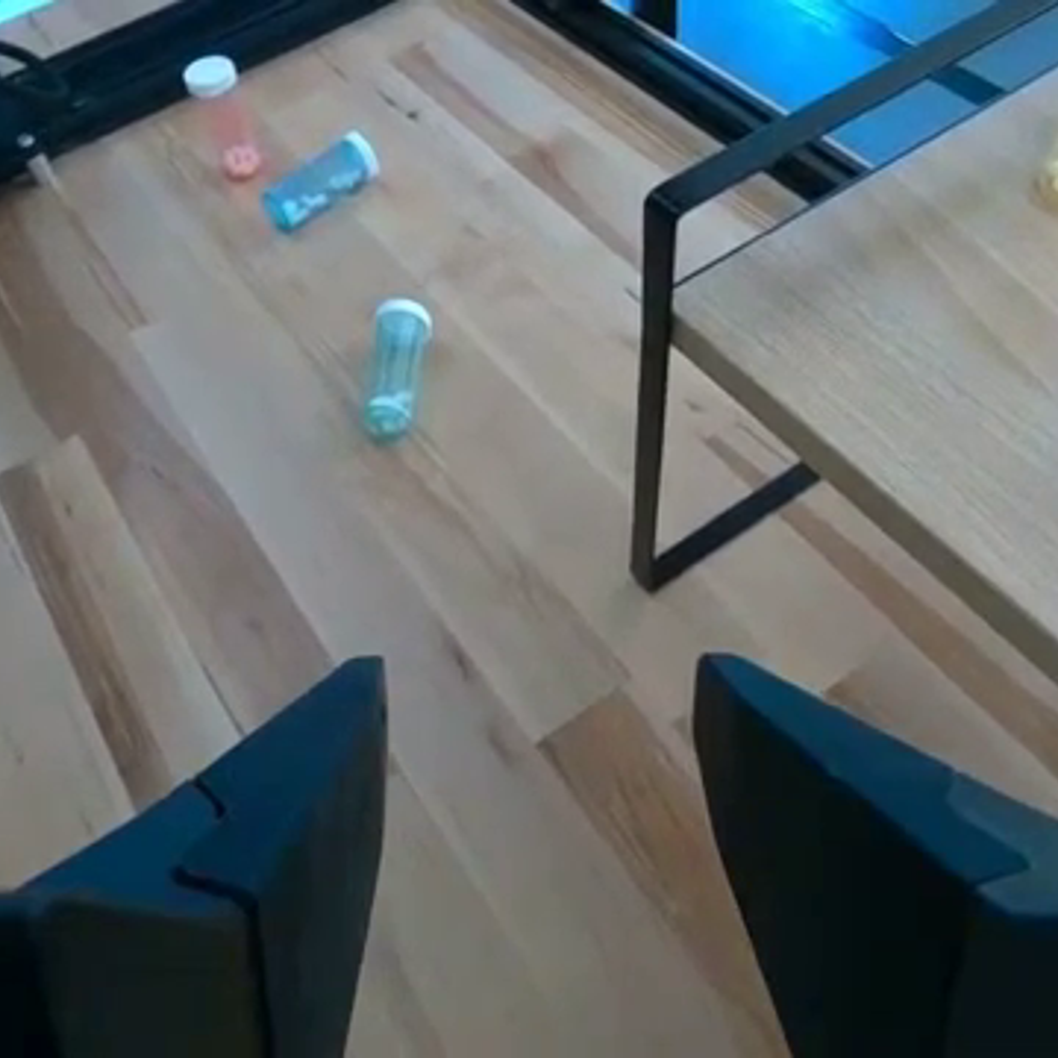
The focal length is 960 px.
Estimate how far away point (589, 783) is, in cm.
33.0
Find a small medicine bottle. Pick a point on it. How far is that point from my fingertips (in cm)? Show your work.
Where the fingertips would meet: pixel (559, 692), depth ≈ 10.9 cm
Small medicine bottle: pixel (216, 72), depth ≈ 49.7 cm
Ahead = object depth - fingertip depth = 49.7 - 10.9 = 38.8 cm
Right of the fingertips ≈ -14.3 cm
Down from the fingertips ≈ -25.9 cm
Distance = √(ahead² + right² + down²) = √(38.8² + (-14.3)² + (-25.9)²) = 48.8 cm
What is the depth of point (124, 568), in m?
0.400
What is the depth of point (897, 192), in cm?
26.4
